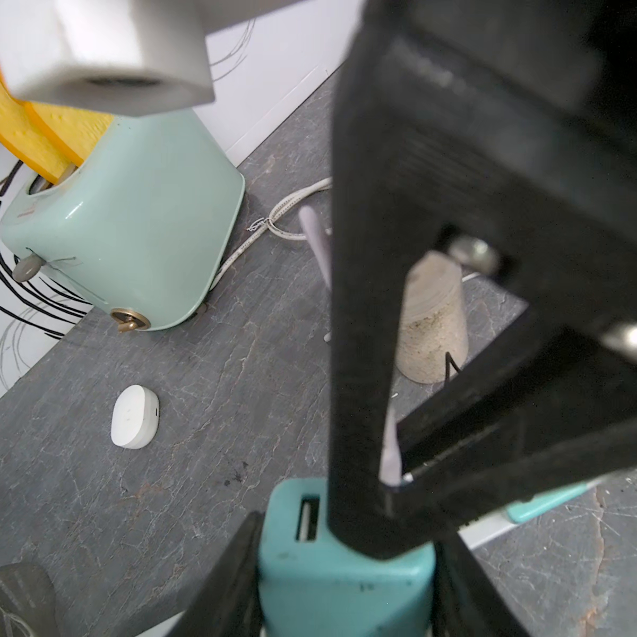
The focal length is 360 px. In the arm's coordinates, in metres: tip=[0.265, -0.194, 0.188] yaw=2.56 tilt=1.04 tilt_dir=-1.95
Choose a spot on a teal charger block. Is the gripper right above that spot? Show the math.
Teal charger block: at (335, 595)
Spot straight below the gripper: (345, 523)
Offset right in the picture ≈ 0.005 m (measured parallel to the ground, though from here the point appears left of the landing spot)
Offset up in the picture ≈ -0.013 m
Picture right, in the arm's axes = (cos(yaw), sin(yaw)) = (cos(2.56), sin(2.56)) = (-0.836, 0.549)
Picture up, in the arm's axes = (-sin(yaw), cos(yaw)) = (-0.549, -0.836)
Move = offset right * picture right + offset up * picture up = 0.005 * (-0.836, 0.549) + (-0.013) * (-0.549, -0.836) = (0.003, 0.014) m
Target = tip + move = (0.265, -0.194) + (0.003, 0.014) = (0.268, -0.180) m
Length of the move = sqrt(0.003^2 + 0.014^2) = 0.014 m
Lined up (within 0.02 m)? 0.014 < 0.02, so yes
